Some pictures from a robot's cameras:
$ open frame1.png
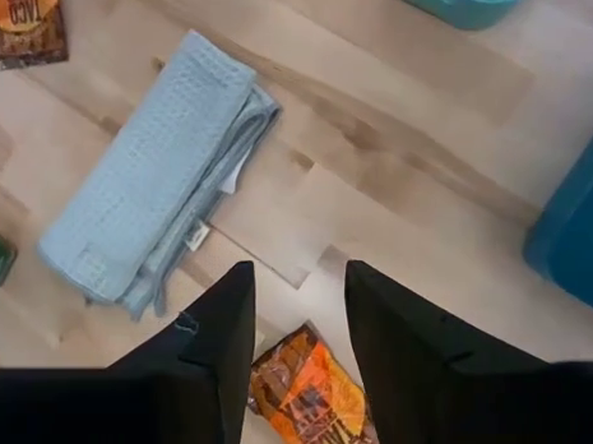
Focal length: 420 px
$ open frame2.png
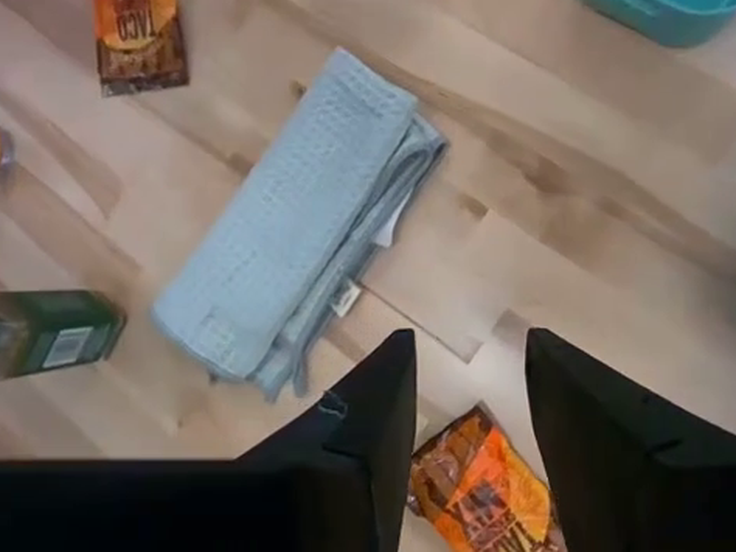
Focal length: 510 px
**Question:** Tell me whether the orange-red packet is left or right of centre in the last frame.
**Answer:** Left.

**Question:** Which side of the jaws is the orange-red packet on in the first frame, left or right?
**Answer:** Left.

